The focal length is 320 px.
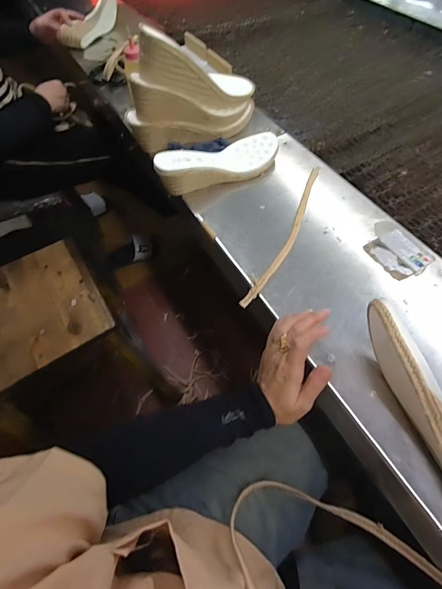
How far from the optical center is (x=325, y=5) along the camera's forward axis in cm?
96.6

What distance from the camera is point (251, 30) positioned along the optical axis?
2.936 feet

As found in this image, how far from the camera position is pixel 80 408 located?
1.072 meters

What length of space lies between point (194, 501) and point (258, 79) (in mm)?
894

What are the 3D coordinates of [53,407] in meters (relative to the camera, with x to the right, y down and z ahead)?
(-0.488, 0.316, 1.020)

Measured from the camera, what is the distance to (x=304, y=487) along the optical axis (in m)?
0.499

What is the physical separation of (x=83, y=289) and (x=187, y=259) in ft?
2.233

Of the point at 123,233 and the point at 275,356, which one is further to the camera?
the point at 123,233

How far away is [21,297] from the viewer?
0.669 meters

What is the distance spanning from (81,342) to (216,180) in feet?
1.259

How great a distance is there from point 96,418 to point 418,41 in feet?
5.092

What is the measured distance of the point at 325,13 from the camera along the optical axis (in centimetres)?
93.7

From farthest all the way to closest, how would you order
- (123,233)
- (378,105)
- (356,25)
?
(123,233)
(356,25)
(378,105)

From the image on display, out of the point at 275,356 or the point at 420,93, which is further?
the point at 420,93

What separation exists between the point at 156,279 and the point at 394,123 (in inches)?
40.49

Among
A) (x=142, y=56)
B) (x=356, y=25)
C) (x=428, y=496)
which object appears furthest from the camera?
(x=356, y=25)

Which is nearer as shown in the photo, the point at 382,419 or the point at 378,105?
the point at 382,419

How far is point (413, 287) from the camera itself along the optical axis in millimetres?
426

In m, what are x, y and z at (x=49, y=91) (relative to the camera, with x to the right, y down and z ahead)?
(-0.421, -0.502, 0.729)

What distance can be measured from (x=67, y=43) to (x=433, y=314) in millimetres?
1028

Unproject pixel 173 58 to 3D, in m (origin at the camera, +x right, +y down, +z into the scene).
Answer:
(-0.073, -0.361, 0.436)

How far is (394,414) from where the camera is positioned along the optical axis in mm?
359

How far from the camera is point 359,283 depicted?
430 millimetres
